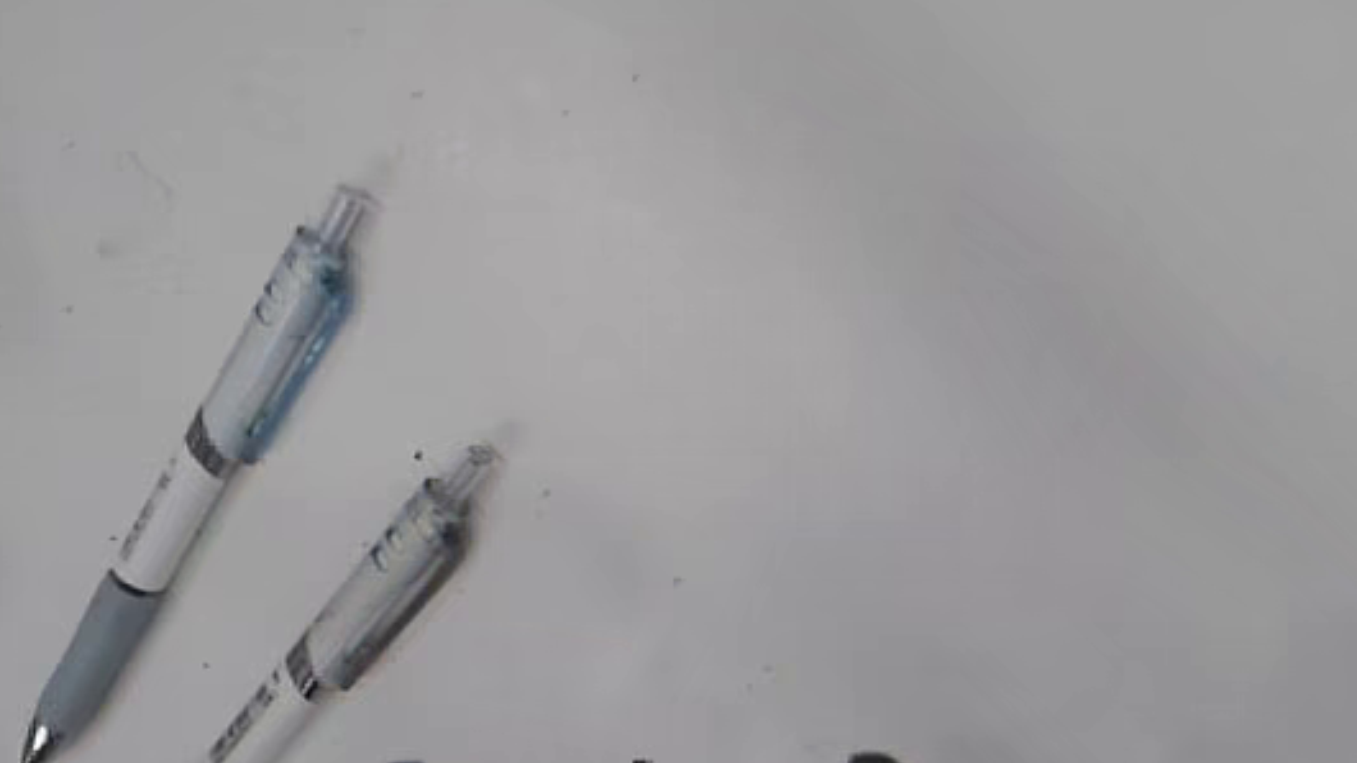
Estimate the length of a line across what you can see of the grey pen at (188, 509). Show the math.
Real size ≈ 14.6 cm
Edge pixels: (48, 761), (365, 193)
Size in the image = √((365 - 48)² + (761 - 193)²) = 650 px
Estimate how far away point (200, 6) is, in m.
0.253
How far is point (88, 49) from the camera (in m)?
0.260
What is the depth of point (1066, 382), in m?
0.222
